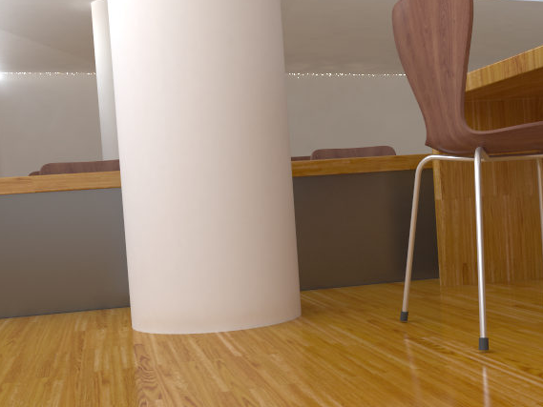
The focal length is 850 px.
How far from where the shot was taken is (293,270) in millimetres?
2079

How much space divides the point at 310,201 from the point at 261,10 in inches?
32.3

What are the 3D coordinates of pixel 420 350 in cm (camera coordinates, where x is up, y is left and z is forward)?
(-27, -28, 155)

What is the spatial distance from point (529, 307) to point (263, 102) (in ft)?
2.61

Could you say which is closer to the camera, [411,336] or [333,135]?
[411,336]

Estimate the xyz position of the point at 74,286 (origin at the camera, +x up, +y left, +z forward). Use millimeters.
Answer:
(-248, 585, 2539)

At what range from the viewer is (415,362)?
1443 millimetres

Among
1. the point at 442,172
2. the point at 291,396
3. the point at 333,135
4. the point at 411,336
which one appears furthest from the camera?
the point at 333,135

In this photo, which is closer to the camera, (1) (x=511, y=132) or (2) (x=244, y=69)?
(1) (x=511, y=132)

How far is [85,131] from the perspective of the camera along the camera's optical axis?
1320 centimetres

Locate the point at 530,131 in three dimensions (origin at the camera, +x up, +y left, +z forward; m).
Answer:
(0.13, -0.47, 1.53)

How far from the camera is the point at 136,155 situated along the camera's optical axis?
1999 mm

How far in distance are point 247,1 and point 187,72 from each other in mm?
224

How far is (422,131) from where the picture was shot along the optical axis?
14.3 metres

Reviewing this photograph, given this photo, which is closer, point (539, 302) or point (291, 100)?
point (539, 302)

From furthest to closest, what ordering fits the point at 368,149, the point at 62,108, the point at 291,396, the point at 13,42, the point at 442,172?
the point at 62,108 > the point at 13,42 > the point at 368,149 > the point at 442,172 > the point at 291,396

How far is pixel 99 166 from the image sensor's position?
3.45 metres

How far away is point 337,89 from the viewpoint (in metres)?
14.0

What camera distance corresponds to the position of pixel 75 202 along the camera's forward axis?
8.34 ft

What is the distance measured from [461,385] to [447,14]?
0.70 meters

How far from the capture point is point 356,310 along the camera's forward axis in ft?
7.02

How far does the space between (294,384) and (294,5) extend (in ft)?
29.2

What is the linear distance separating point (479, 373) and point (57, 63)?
11680 mm
